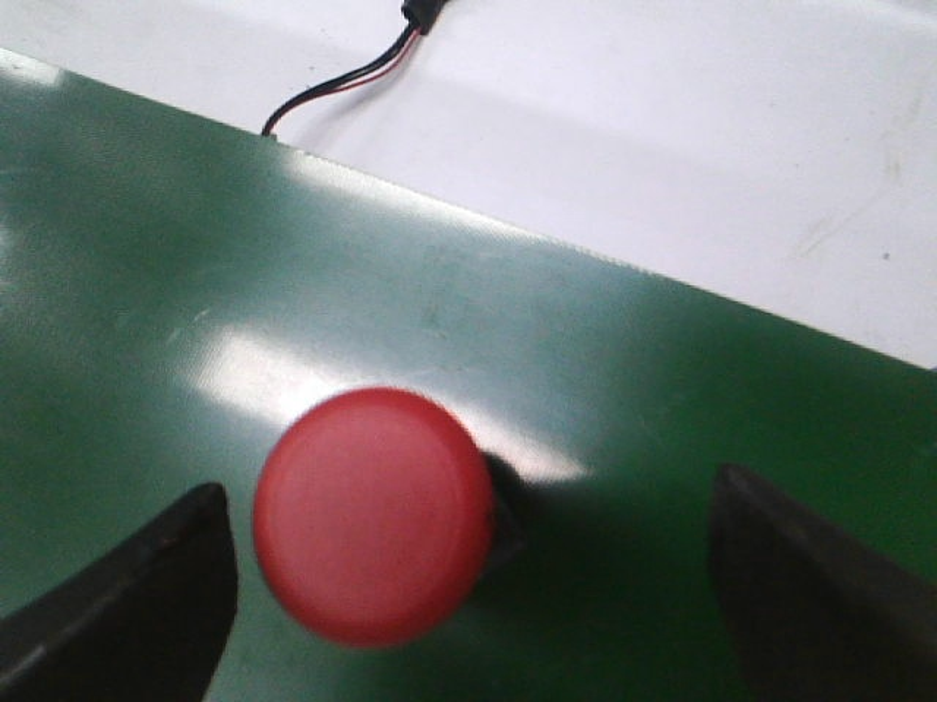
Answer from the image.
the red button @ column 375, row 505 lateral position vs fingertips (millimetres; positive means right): -16
